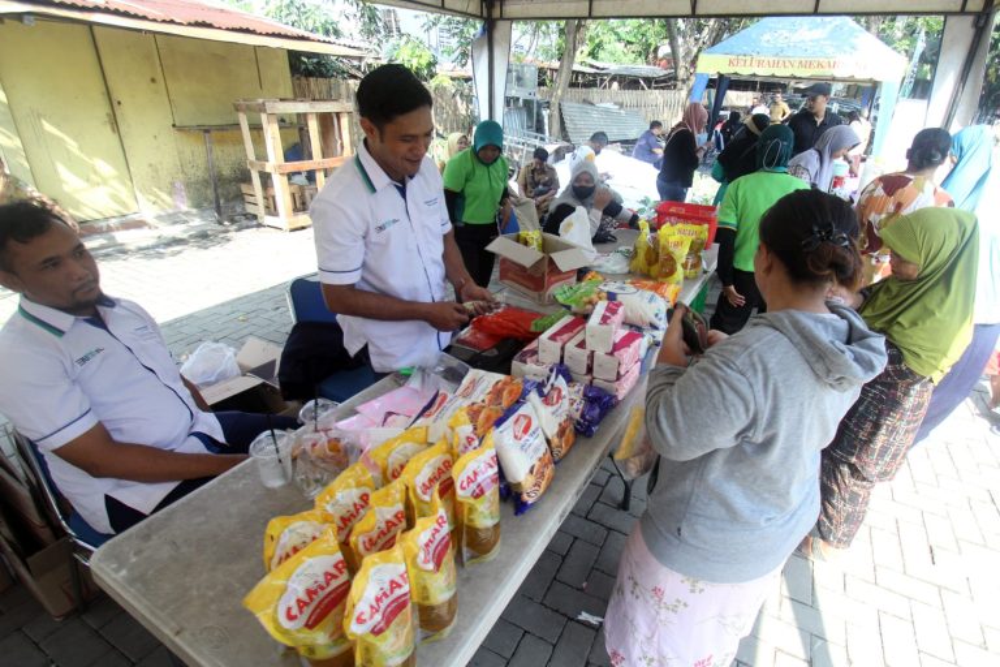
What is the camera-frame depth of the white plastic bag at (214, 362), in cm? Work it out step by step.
Opposite edges: (180, 371), (236, 353)
Real size across the view: about 36.0 cm
Apparent size = sqrt((236 - 180)^2 + (371 - 353)^2) = 59 px
Focal length: about 510 px
Depth = focal length * real size / apparent size = 510 * 36.0 / 59 = 311.2 cm
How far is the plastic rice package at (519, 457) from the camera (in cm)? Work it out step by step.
Opposite edges: (509, 408), (539, 500)
Real size across the view: about 24.4 cm
Apparent size = sqrt((539 - 509)^2 + (500 - 408)^2) = 97 px
Depth = focal length * real size / apparent size = 510 * 24.4 / 97 = 128.3 cm
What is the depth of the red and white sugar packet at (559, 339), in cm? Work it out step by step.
Opposite edges: (575, 316), (541, 363)
Real size across the view: about 20.0 cm
Apparent size = sqrt((575 - 541)^2 + (363 - 316)^2) = 58 px
Depth = focal length * real size / apparent size = 510 * 20.0 / 58 = 175.9 cm
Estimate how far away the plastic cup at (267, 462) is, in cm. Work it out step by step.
Opposite edges: (270, 430), (270, 488)
Real size across the view: about 16.7 cm
Apparent size = 488 - 430 = 58 px
Depth = focal length * real size / apparent size = 510 * 16.7 / 58 = 146.8 cm
